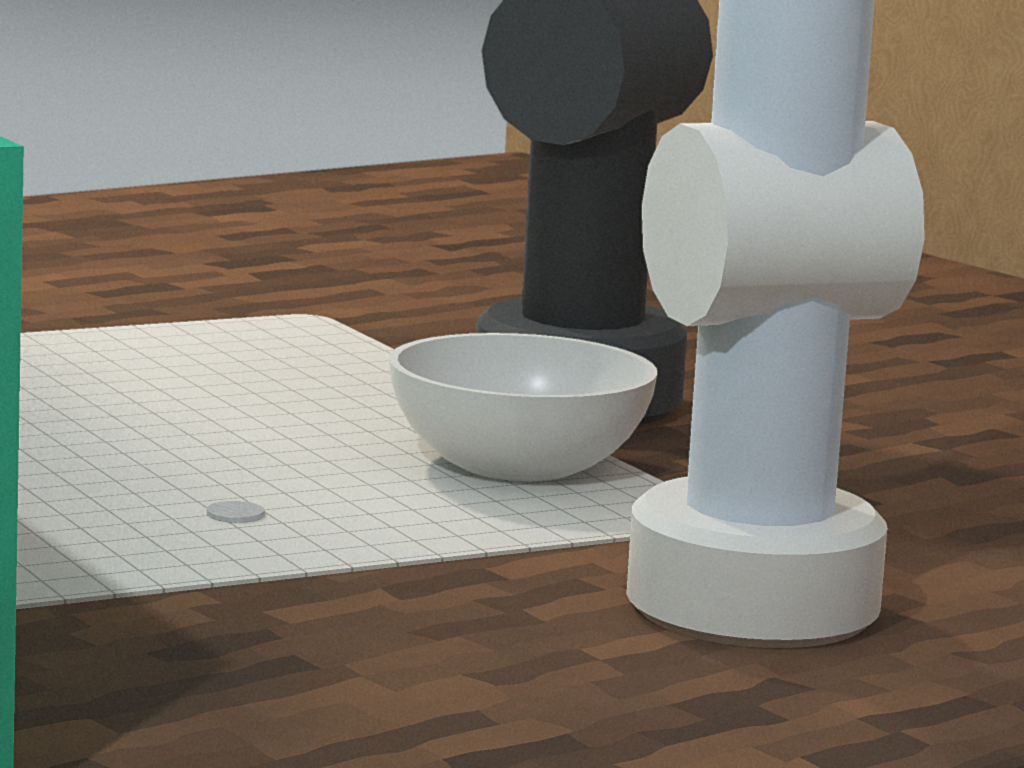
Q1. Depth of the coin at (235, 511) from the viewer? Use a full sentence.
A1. The z-distance from the camera to the coin at (235, 511) is 108.3 cm.

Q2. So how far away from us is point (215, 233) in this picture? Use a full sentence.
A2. From the lens, point (215, 233) is about 155.6 cm away.

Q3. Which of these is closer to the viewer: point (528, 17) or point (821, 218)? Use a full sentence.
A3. Looking at point (528, 17) and point (821, 218), the camera sits closer to point (821, 218).

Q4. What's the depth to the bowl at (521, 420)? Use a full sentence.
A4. The bowl at (521, 420) has a depth from the camera of 111.5 cm.

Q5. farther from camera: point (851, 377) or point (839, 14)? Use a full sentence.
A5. Checking point (851, 377) against point (839, 14), the farther from the camera turns out to be point (851, 377).

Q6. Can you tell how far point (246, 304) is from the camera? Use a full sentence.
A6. From the viewpoint of this photo, point (246, 304) is 140.8 cm away.

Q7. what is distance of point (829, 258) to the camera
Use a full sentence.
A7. The depth of point (829, 258) is 96.4 cm.

